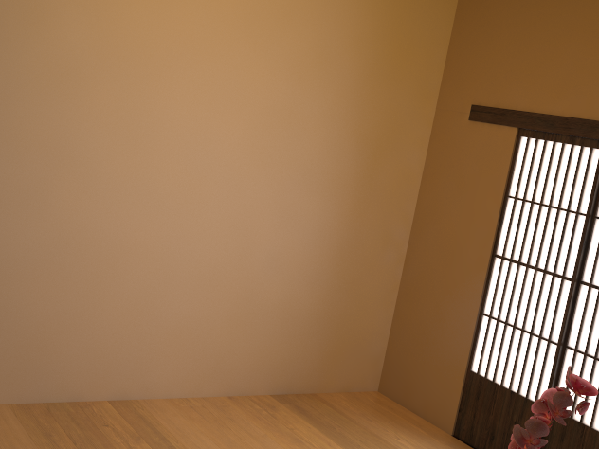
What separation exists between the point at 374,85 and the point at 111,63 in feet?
5.75

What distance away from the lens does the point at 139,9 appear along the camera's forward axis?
4.55 m

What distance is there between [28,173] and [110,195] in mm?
446

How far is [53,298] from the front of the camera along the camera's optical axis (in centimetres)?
463

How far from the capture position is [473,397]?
17.2 feet

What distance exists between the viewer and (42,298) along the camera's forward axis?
4603mm

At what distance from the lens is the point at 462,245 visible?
5.43 meters

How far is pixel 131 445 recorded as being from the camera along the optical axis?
436 cm

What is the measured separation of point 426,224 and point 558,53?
1490 mm

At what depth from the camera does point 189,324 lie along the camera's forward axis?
510 cm

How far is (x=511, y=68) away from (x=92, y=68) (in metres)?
2.53

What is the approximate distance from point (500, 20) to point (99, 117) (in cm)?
259

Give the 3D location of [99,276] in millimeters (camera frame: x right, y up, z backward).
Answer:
(-1098, -283, -4741)

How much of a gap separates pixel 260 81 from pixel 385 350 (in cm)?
216

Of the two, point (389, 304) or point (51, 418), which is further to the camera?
point (389, 304)

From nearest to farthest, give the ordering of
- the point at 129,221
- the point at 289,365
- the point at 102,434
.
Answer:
the point at 102,434
the point at 129,221
the point at 289,365

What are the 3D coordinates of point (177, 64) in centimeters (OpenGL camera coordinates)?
(-67, 89, -472)

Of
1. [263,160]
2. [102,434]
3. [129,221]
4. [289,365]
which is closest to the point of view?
[102,434]

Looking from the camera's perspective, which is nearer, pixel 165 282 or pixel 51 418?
pixel 51 418

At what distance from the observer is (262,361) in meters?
5.43

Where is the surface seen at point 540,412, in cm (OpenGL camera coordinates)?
(50, -39, -173)

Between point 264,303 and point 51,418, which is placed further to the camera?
point 264,303

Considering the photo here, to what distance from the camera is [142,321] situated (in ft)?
16.2
